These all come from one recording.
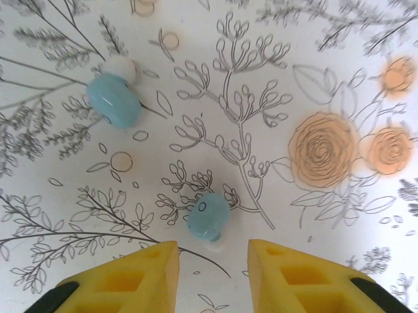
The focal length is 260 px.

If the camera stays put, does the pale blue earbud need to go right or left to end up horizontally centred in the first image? Right.
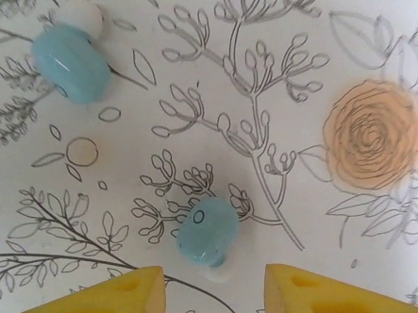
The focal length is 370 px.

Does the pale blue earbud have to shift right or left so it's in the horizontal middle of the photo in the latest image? Right.
